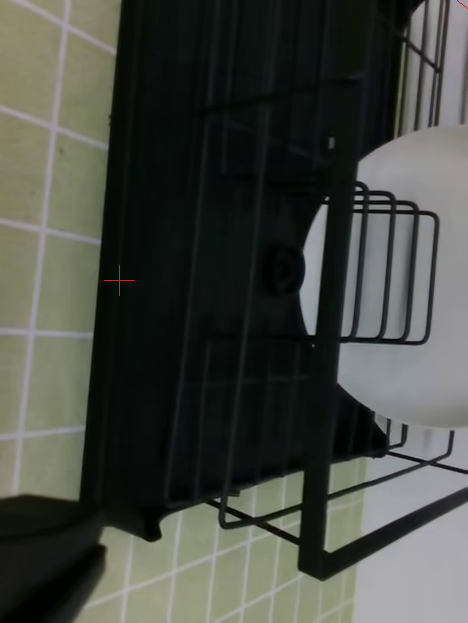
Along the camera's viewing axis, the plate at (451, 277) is 462 mm out.
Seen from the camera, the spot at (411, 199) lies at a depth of 472 mm.
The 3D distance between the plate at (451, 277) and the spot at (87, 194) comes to 292 mm.
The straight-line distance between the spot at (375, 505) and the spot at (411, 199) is 346 mm.
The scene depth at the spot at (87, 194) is 319 mm.
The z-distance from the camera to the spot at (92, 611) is 358 mm.
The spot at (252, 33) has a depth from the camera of 404 mm.
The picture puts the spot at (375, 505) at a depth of 642 mm.
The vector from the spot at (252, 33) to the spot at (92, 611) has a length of 383 mm.
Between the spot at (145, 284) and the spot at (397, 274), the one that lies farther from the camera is the spot at (397, 274).
